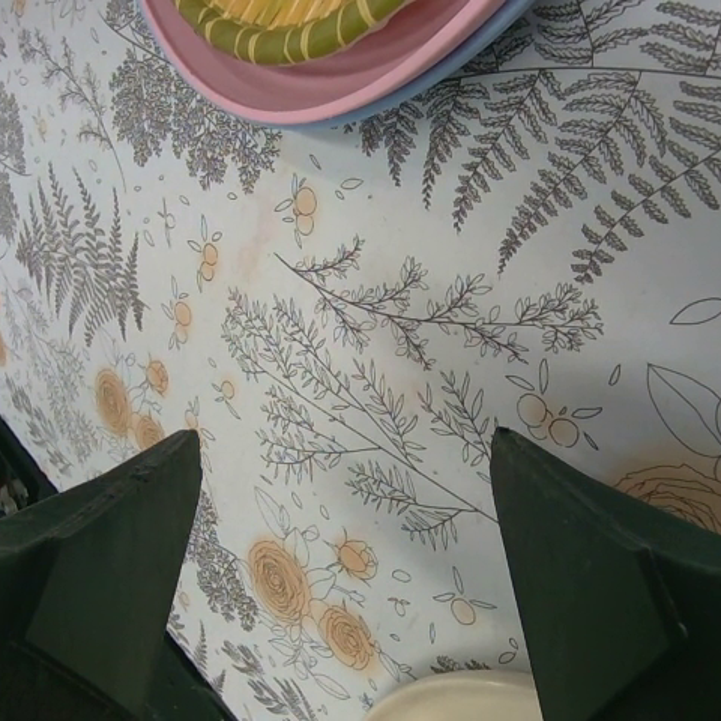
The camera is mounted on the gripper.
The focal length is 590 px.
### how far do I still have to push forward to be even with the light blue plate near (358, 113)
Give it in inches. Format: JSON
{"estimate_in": 2.3}

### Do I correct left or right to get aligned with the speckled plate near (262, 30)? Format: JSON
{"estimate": "left"}

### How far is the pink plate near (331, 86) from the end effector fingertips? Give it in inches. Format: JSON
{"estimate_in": 3.6}

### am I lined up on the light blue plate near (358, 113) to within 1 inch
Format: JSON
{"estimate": false}

